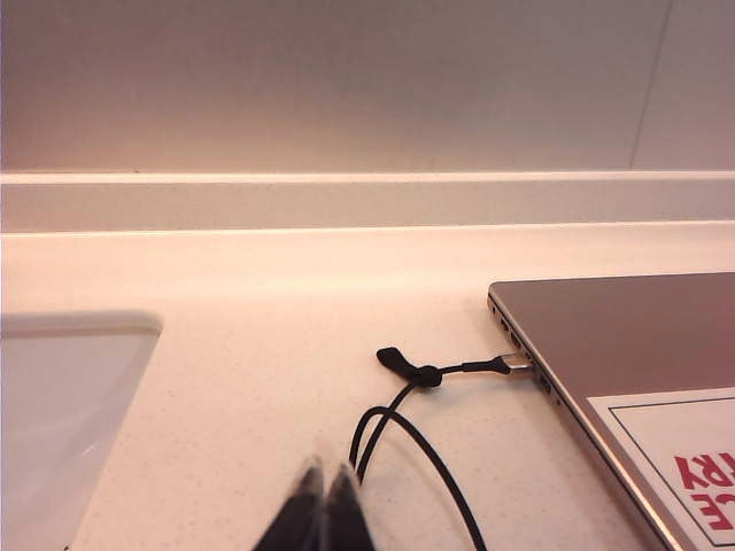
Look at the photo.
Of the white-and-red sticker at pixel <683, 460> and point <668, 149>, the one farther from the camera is point <668, 149>.
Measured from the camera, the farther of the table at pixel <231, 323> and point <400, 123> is point <400, 123>.
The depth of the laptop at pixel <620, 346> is 30.7cm.
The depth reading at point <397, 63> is 47.0cm.
